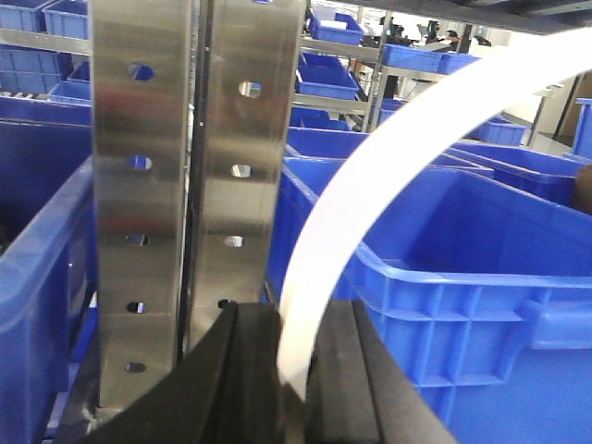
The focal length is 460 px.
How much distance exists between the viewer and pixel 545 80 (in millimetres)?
89

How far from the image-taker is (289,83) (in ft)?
0.845

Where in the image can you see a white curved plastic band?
[361,177]

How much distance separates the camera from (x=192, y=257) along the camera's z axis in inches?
11.55

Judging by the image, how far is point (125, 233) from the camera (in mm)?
267

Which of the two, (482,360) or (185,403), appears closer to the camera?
(185,403)

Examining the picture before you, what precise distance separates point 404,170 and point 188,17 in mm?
182

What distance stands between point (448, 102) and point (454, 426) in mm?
313

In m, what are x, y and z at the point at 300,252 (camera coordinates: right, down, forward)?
(0.003, 0.011, 0.102)

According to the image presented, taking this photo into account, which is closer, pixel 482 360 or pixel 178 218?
pixel 178 218

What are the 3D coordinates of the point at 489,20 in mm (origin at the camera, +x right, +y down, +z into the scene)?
(439, -386, 986)

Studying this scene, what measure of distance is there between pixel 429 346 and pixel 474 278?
5.3 cm

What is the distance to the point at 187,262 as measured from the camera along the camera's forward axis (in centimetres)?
30.3

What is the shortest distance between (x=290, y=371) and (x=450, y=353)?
0.250 m

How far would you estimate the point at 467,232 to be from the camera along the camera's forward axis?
2.234ft

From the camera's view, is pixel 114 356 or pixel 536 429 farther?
pixel 536 429

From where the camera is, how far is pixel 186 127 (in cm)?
25.0

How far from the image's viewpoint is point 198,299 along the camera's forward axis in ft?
0.997
